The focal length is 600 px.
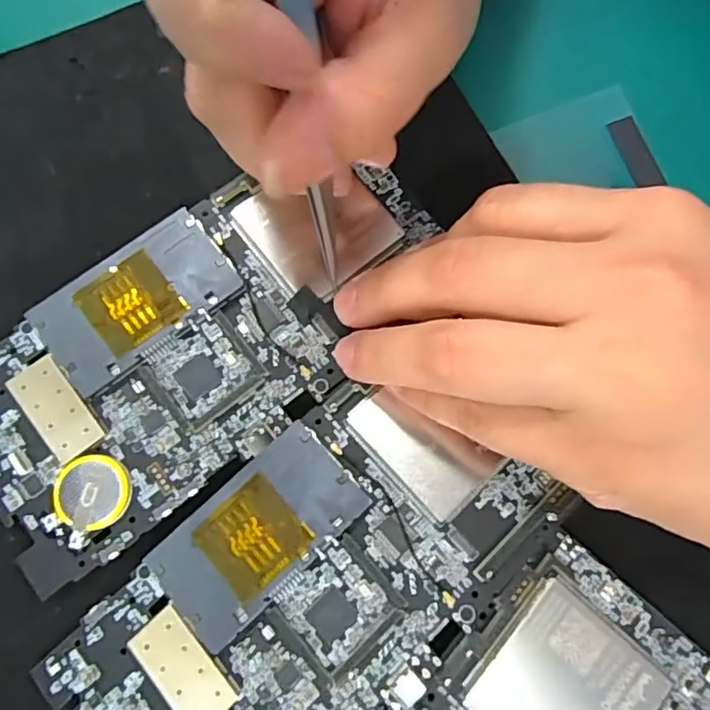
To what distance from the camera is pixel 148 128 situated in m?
0.204

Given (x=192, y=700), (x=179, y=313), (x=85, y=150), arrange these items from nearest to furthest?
(x=192, y=700) → (x=179, y=313) → (x=85, y=150)

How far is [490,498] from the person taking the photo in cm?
17.6

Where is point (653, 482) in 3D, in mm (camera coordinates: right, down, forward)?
(65, 28, 132)

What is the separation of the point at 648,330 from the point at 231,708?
138mm

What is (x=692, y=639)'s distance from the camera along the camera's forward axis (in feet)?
0.564

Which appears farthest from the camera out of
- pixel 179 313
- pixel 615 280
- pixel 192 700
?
pixel 179 313

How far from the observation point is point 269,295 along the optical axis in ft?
0.620

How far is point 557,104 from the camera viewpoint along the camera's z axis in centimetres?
21.1

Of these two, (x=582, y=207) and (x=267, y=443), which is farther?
(x=267, y=443)

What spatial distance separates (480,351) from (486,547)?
6.6 cm

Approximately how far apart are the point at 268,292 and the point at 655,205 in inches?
4.38

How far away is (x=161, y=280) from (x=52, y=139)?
7.0 cm

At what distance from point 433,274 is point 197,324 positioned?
0.257 feet

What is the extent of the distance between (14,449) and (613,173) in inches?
8.26

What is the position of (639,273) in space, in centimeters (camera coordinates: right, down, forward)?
(5.9, -1.7, 12.4)

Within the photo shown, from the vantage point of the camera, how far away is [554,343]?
0.430 feet

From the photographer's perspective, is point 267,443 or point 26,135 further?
point 26,135

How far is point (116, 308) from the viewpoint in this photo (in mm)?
183

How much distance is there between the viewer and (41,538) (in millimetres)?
173

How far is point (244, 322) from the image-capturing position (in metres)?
0.187

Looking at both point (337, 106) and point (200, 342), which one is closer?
point (337, 106)

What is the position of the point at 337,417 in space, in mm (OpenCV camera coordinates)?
(-5, 19, 184)
